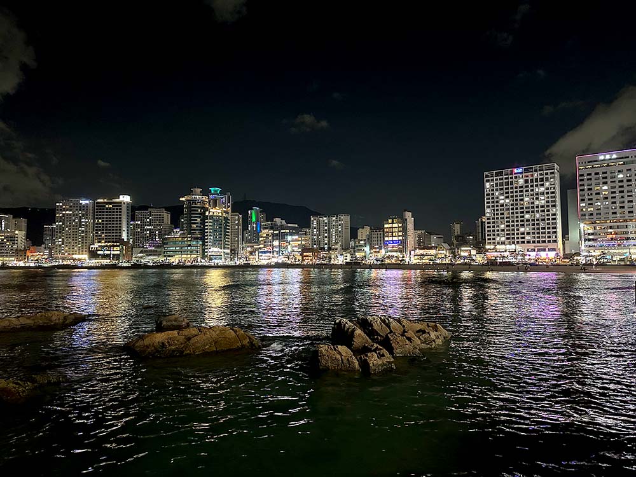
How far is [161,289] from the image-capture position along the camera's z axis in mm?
74938

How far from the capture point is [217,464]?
10422 mm

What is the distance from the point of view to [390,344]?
73.7ft

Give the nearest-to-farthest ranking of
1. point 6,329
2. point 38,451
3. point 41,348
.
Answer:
point 38,451 → point 41,348 → point 6,329

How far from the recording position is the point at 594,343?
81.3 feet

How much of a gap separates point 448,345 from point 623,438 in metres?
13.1

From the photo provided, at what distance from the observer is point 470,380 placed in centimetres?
1755

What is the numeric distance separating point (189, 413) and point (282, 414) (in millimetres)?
3465

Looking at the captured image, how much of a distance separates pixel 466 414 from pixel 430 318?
24.6 m

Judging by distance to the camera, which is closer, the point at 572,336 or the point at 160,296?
the point at 572,336

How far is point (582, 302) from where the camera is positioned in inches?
1886

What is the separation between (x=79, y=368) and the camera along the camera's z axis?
65.6ft

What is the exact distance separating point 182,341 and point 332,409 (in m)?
12.2

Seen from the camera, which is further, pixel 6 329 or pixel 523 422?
pixel 6 329

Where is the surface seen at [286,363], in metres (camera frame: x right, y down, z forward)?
(-1.72, 6.82, 20.69)

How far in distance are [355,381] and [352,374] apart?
0.92 meters

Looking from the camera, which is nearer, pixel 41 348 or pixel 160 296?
pixel 41 348

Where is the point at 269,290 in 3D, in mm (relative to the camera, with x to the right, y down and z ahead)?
(-9007, 9842, 71125)

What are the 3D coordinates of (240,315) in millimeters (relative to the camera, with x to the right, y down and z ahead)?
(-8219, 8152, 40000)

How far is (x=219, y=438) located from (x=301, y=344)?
1378 cm

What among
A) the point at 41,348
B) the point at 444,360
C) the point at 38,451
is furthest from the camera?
the point at 41,348

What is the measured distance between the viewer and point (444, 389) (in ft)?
53.5

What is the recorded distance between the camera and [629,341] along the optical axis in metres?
25.4
